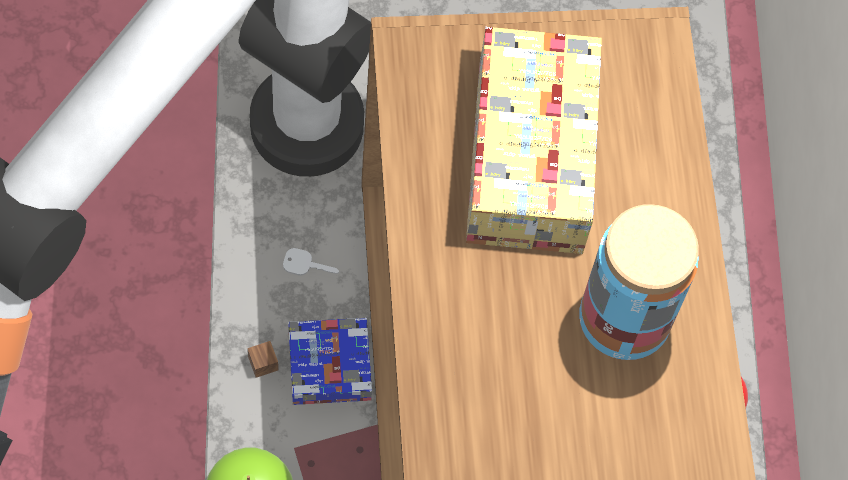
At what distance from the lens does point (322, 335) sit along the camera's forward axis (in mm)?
1933

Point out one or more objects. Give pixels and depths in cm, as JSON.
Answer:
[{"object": "key", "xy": [303, 263], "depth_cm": 199.0}, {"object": "box", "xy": [535, 141], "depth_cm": 162.4}]

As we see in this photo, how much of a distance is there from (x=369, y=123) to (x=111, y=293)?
2.747ft

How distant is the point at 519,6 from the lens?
213.0 centimetres

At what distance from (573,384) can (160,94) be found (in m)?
0.416

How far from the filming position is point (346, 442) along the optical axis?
1.919 metres

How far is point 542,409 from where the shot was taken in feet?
5.244

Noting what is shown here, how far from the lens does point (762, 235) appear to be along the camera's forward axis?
2.718 metres

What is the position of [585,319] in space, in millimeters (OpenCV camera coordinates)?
(129, 63, 1603)

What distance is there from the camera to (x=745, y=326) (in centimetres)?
199.2

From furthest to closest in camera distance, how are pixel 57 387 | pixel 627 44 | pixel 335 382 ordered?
pixel 57 387 → pixel 335 382 → pixel 627 44

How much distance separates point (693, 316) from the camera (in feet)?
5.377

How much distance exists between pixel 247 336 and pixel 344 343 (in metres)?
0.099

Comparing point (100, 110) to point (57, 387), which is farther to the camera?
point (57, 387)

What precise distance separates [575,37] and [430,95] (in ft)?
0.444

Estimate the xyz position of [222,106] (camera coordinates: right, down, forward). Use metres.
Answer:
(-0.206, -0.137, 2.061)

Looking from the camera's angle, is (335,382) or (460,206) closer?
(460,206)

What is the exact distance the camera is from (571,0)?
2.136 meters
